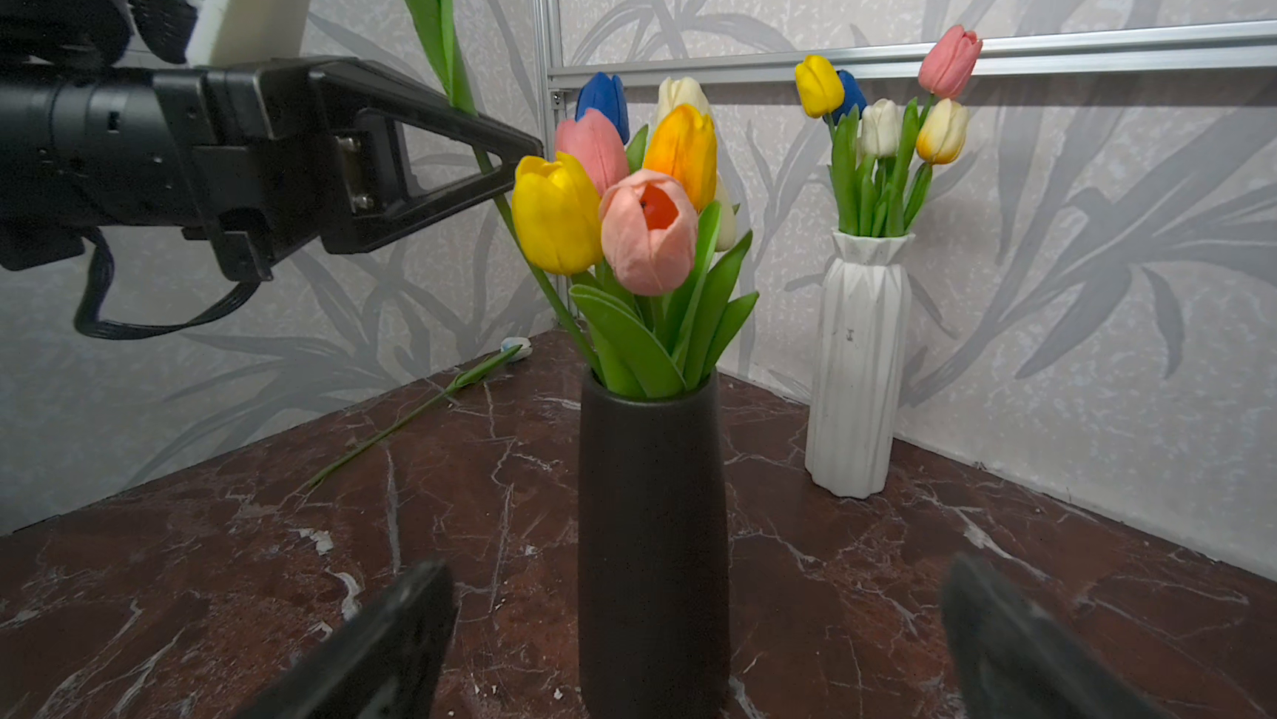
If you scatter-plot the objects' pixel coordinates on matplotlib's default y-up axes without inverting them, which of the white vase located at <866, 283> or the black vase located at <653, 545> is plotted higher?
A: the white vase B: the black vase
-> B
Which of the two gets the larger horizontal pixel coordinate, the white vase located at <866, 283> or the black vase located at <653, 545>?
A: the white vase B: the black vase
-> A
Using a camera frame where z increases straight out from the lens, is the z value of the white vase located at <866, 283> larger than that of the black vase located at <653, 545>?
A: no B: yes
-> B
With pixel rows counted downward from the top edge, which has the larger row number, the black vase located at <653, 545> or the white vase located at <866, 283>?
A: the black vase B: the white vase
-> A
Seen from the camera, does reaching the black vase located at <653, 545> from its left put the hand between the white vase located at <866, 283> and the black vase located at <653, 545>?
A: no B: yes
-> A
